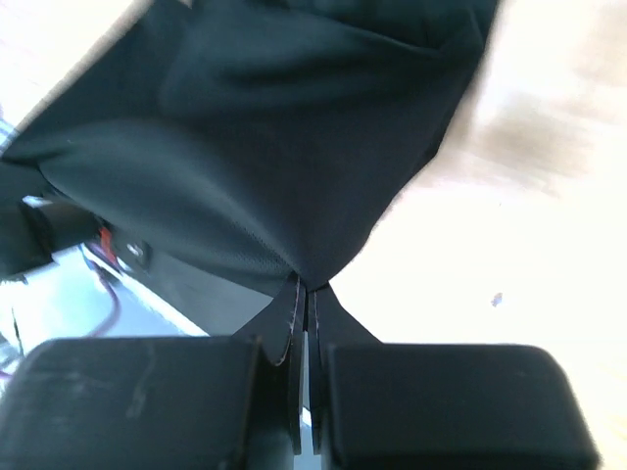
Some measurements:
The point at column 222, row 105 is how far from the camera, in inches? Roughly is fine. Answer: ~10 in
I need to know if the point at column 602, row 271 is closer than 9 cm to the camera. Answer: Nope
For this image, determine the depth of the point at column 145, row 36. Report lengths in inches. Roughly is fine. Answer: ~11 in
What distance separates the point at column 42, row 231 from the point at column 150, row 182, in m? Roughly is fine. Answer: ~0.29 m
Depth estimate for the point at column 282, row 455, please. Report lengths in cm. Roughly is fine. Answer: ~7 cm
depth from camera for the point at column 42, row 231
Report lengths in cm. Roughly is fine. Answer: ~39 cm
